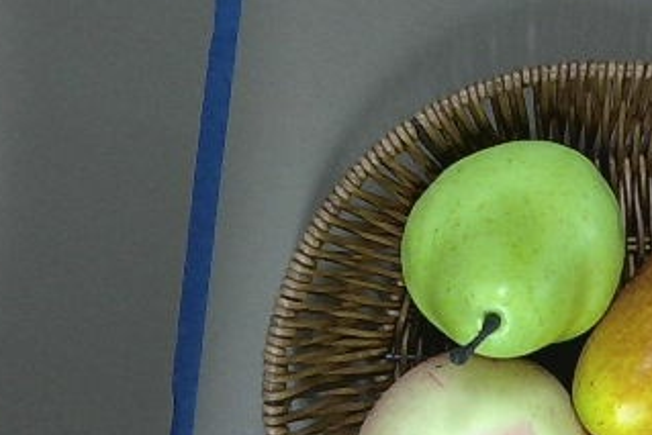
Laying a cloth over one half of the frame, left or right, which half leaves the green fruit near (511, 244) covered?
=> right
Rotate the picture 90 degrees clockwise: which edge, top or bottom, is the green fruit near (511, 244) now closer to?
=> bottom
